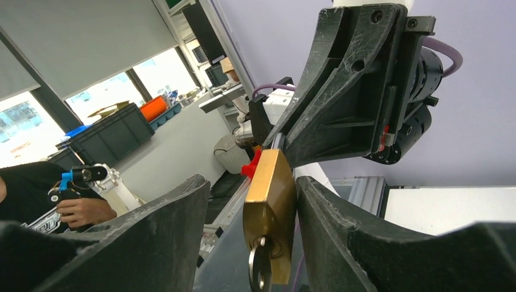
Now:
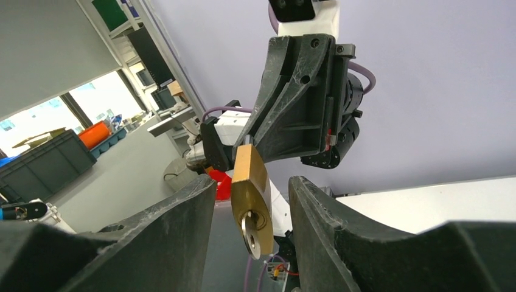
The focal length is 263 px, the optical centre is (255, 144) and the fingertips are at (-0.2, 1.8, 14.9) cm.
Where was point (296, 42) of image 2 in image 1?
[352, 16]
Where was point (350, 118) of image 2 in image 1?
[420, 107]
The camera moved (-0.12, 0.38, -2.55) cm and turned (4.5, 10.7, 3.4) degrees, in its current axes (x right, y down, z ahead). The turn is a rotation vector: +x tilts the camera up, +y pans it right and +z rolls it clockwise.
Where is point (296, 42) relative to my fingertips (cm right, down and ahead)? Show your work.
Same point in image 1: (352, 16)
Lens distortion: small
Corrected for the turn = (352, 16) rotated by (-4.5, -10.7, -3.4) degrees = (291, 42)
Parallax in x = 291 - 296 = -5 px, too small to triangulate
Depth ≈ 23.0 cm
Right of the camera = (x - centre x) × depth / focal length = (296 - 255) × 23.0 / 263 = 3.6 cm
Down from the camera = (y - centre y) × depth / focal length = (42 - 144) × 23.0 / 263 = -8.9 cm
From the fingertips = (right, down, depth) - fingertips = (3.6, -8.9, 23.0) - (-0.2, 1.8, 14.9) = (3.8, -10.7, 8.1) cm
Would closing now pinch that exact spot? no
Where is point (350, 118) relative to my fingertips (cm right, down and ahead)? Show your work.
Same point in image 1: (420, 107)
Lens distortion: small
Corrected for the turn = (420, 107) rotated by (-4.5, -10.7, -3.4) degrees = (355, 123)
Parallax in x = 355 - 350 = 5 px, too small to triangulate
Depth ≈ 33.7 cm
Right of the camera = (x - centre x) × depth / focal length = (350 - 255) × 33.7 / 263 = 12.2 cm
Down from the camera = (y - centre y) × depth / focal length = (118 - 144) × 33.7 / 263 = -3.3 cm
From the fingertips = (right, down, depth) - fingertips = (12.2, -3.3, 33.7) - (-0.2, 1.8, 14.9) = (12.4, -5.1, 18.8) cm
Would closing now pinch that exact spot? no
